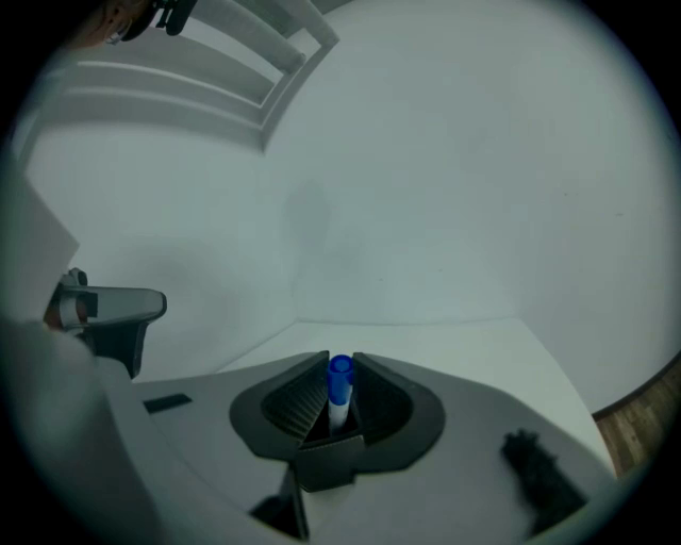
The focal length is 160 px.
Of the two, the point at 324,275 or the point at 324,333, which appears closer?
the point at 324,333

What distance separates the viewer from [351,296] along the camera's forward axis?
0.551 meters

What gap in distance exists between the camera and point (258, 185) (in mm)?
618

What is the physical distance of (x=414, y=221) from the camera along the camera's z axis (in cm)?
40.8

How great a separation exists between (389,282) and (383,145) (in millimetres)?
416

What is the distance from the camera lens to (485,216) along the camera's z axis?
1.034 feet

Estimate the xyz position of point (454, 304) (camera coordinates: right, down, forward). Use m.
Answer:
(0.319, 0.094, 0.394)

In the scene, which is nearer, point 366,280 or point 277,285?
point 366,280

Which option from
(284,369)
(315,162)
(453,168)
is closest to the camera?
(284,369)

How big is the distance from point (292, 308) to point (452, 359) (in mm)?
638

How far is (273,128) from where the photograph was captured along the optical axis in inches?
22.70

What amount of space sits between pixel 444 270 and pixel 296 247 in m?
0.528

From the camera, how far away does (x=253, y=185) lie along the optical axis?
59.7cm

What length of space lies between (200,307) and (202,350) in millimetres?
137

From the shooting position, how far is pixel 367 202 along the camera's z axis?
1.509 feet

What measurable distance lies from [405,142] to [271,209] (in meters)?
0.585

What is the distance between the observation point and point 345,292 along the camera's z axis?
55.9 cm

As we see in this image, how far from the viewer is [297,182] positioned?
56.9 centimetres

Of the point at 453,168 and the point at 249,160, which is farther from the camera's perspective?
the point at 249,160

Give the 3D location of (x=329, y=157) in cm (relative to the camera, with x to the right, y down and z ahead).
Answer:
(-4.3, -39.5, 48.5)

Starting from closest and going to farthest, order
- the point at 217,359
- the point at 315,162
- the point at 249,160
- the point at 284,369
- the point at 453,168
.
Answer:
the point at 284,369, the point at 453,168, the point at 217,359, the point at 315,162, the point at 249,160

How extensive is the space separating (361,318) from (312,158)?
0.613 meters

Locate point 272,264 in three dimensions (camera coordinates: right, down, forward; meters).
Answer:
(-0.296, -0.030, 0.658)
